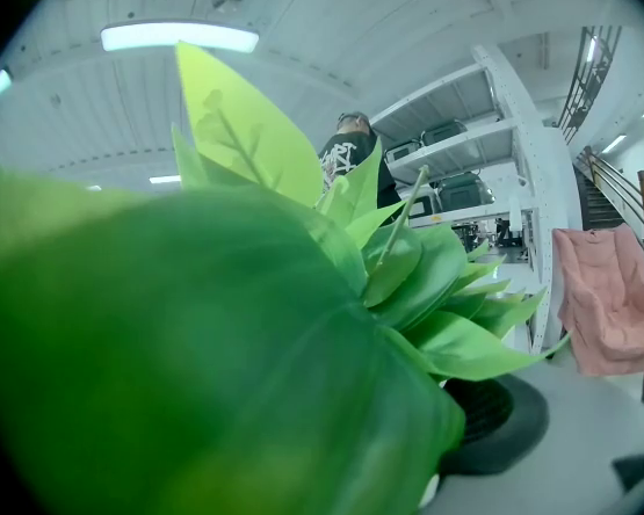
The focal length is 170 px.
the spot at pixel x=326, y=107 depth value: 207.1 cm.
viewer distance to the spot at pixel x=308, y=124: 244.2 cm.
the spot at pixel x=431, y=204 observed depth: 106.0 cm.
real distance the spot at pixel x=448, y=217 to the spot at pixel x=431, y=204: 24.8 cm.
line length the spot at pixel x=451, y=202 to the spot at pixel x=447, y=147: 33.9 cm.
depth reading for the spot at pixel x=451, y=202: 91.0 cm.
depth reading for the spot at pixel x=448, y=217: 85.5 cm.
